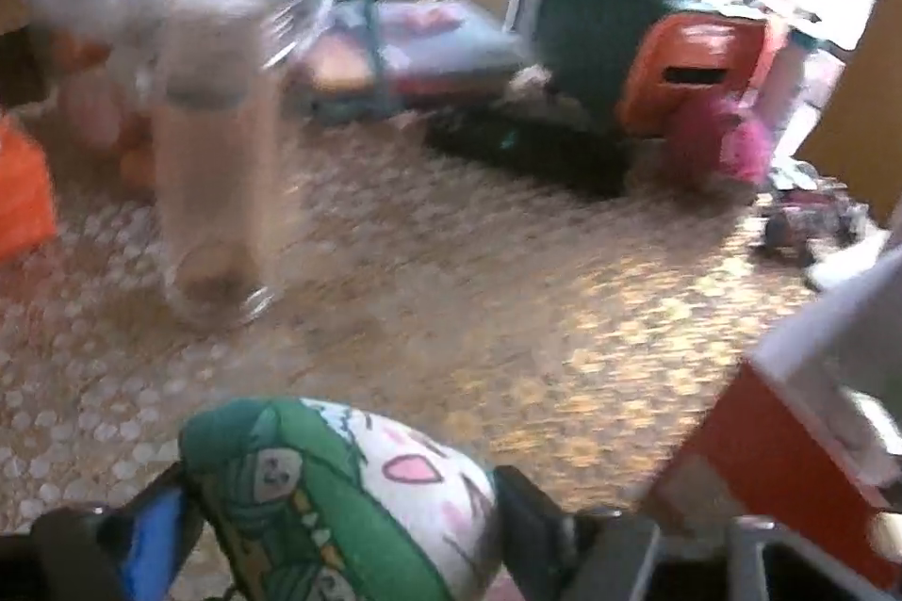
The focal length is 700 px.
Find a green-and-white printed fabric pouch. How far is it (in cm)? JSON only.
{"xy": [355, 518], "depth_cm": 11.3}
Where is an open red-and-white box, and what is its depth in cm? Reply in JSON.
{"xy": [865, 414], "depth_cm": 32.0}
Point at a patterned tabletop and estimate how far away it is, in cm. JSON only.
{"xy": [460, 330], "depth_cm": 40.1}
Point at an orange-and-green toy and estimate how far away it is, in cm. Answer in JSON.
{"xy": [687, 67], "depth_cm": 52.6}
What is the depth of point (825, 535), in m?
0.236
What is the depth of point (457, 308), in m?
0.413
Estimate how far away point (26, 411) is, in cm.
32.5
